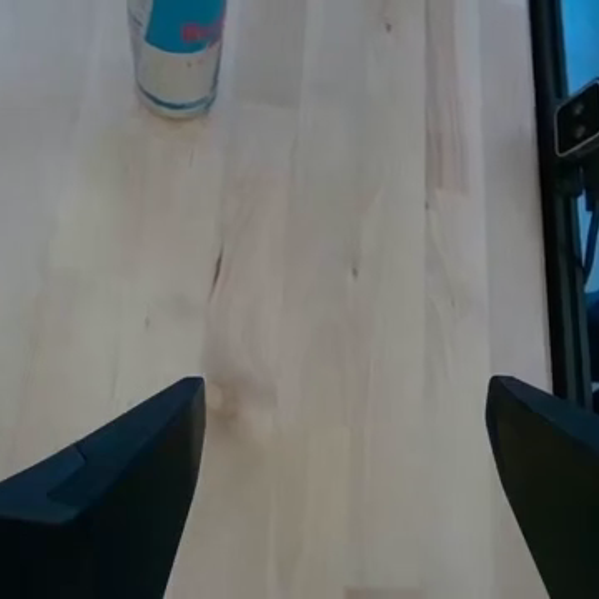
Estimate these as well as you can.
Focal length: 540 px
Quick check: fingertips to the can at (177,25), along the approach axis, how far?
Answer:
21.2cm from the fingertips.
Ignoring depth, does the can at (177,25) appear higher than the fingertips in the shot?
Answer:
Yes.
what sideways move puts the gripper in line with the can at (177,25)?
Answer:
Approximately 7.0cm left.
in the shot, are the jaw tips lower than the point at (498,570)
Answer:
No.
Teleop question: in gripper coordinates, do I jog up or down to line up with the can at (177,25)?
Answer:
The gripper should go up.
